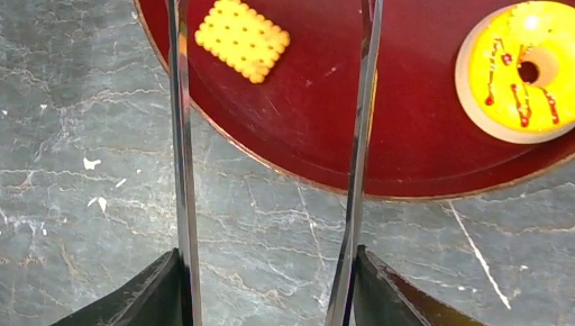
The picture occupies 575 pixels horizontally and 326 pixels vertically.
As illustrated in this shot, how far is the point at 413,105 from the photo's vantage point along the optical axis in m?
0.269

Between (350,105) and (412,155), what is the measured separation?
4.4cm

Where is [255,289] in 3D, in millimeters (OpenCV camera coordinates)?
(-19, 74, 277)

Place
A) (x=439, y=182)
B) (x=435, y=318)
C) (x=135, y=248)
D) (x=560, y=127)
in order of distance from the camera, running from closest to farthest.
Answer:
(x=435, y=318)
(x=560, y=127)
(x=439, y=182)
(x=135, y=248)

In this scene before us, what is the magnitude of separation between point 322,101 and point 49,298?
205mm

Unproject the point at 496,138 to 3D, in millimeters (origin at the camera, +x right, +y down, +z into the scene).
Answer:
(111, -12, 263)

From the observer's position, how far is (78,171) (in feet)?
0.957

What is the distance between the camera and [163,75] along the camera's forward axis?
0.947 feet

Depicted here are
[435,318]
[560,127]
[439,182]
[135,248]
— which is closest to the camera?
[435,318]

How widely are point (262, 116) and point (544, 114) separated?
142 mm

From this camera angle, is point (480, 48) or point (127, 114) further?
point (127, 114)

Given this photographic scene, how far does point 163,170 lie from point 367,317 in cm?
19.2

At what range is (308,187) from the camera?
277 millimetres

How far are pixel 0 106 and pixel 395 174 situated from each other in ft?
0.796

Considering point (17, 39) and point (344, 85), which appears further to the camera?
point (17, 39)

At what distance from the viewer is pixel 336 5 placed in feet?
0.905

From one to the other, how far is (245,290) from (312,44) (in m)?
0.145

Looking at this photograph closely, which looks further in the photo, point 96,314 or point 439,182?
point 439,182

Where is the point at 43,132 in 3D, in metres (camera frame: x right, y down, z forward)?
(-0.150, -0.019, 0.295)

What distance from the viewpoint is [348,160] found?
271 mm

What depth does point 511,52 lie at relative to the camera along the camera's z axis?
23.6cm

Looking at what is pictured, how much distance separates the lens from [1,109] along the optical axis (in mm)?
298

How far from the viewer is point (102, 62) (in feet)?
0.961
